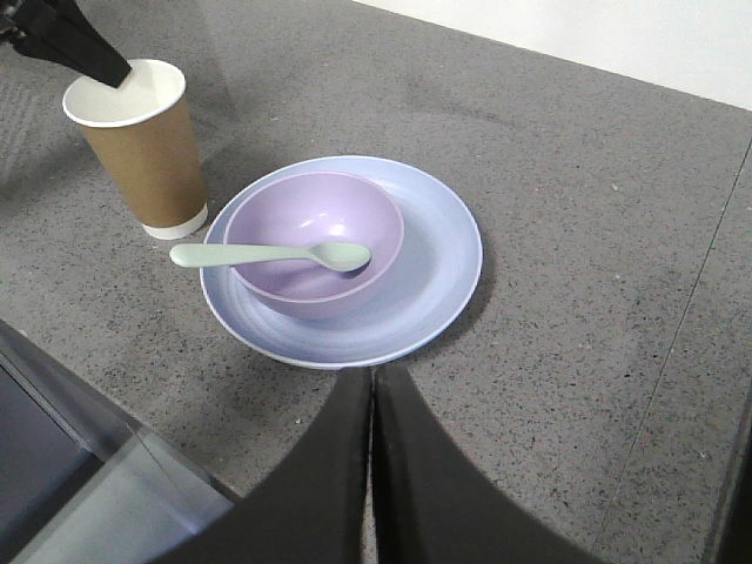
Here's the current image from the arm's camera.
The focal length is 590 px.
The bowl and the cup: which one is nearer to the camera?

the cup

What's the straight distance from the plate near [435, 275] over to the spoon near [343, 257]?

72 millimeters

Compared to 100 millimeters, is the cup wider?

no

